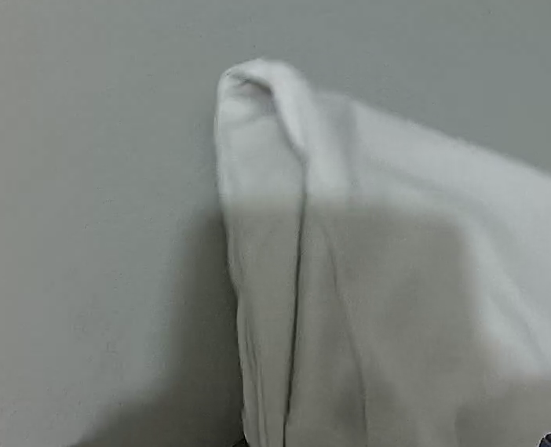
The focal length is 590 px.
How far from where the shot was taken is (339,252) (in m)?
0.191

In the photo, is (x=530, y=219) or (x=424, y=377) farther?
(x=530, y=219)

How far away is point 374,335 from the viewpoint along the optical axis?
0.181 meters

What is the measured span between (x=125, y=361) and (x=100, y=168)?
0.065 m

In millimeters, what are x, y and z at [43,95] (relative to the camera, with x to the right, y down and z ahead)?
(-84, -47, 195)

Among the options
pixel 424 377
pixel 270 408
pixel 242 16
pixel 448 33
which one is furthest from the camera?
pixel 448 33

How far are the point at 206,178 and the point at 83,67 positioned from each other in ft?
0.216

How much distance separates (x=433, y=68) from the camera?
0.297 m

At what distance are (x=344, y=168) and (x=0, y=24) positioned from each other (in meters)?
0.149

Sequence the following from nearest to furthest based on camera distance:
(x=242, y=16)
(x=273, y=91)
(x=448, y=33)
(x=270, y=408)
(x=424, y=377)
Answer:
1. (x=270, y=408)
2. (x=424, y=377)
3. (x=273, y=91)
4. (x=242, y=16)
5. (x=448, y=33)

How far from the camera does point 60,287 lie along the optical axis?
16.6 cm

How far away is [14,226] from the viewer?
0.553 ft

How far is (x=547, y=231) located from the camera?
258 mm

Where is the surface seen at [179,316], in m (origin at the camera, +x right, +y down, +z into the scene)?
(-0.030, 0.028, 0.177)

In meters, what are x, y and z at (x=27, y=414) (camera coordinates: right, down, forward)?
(-0.070, 0.048, 0.145)

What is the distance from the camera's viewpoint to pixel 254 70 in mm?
221

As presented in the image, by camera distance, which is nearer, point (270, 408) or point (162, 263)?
point (270, 408)

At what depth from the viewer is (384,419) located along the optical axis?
6.48 inches

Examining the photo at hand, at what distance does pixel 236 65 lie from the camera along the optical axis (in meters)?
0.238

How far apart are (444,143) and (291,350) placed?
0.455ft

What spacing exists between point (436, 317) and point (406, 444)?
52mm

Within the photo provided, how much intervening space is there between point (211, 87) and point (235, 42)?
1.22 inches

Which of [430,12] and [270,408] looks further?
[430,12]
